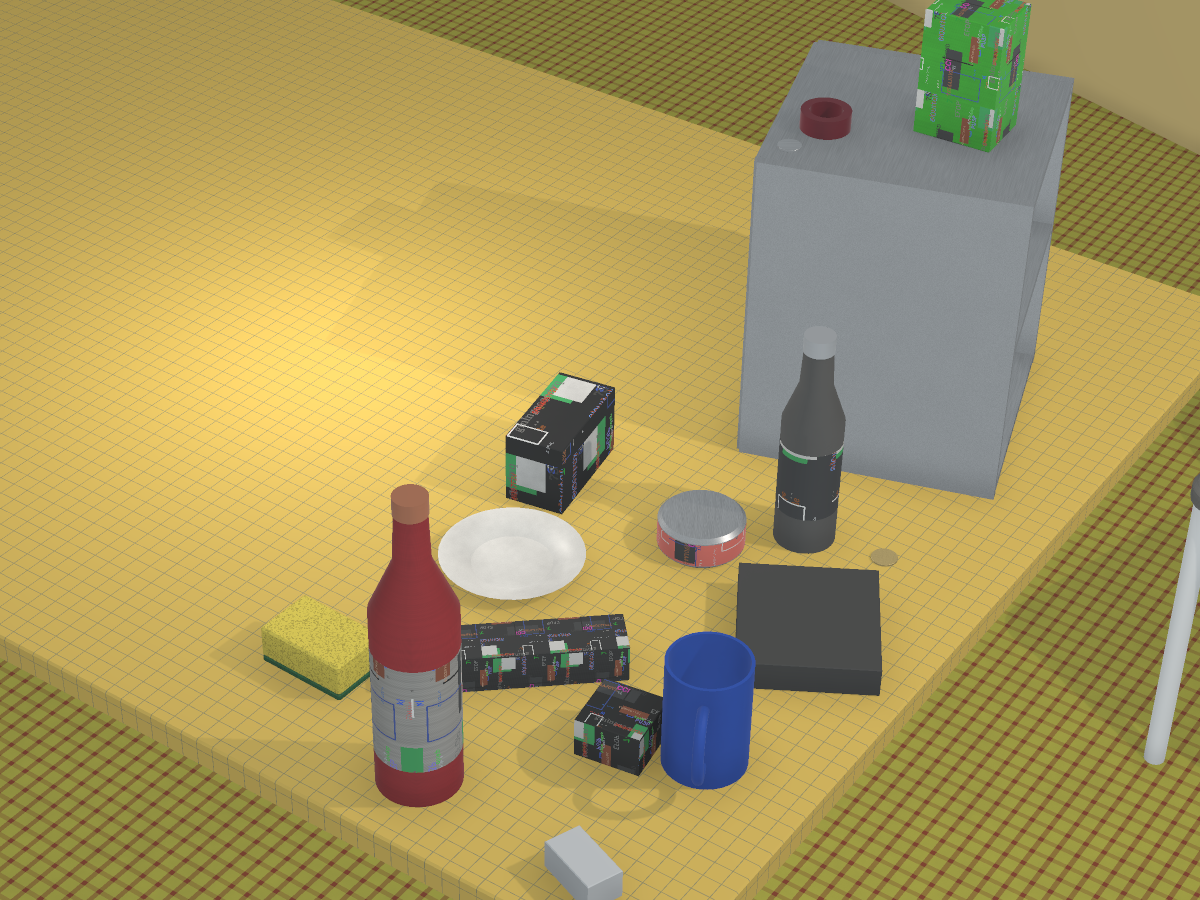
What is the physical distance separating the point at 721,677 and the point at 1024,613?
62.09 inches

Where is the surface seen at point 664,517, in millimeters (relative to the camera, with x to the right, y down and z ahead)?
(61, 64, 2385)

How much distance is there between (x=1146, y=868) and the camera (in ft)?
10.618

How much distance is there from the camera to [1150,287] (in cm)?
279.6

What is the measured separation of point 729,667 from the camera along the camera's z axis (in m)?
2.145

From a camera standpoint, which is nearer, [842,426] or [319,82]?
[842,426]

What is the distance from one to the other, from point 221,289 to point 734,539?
0.718 meters

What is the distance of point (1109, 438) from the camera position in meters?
2.562

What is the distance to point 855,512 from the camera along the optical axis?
2.454m

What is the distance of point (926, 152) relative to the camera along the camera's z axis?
2357 millimetres

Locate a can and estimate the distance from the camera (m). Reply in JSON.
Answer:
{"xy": [701, 528], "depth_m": 2.373}

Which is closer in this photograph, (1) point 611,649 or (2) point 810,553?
(1) point 611,649

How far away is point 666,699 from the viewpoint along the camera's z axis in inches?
83.06

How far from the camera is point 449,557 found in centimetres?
236.6

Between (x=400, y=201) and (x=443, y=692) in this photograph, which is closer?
(x=443, y=692)

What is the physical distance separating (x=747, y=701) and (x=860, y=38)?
3.220 metres

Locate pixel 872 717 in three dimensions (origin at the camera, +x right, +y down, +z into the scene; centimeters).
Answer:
(24.0, 23.6, 221.5)

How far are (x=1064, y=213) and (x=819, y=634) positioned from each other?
247.2 cm
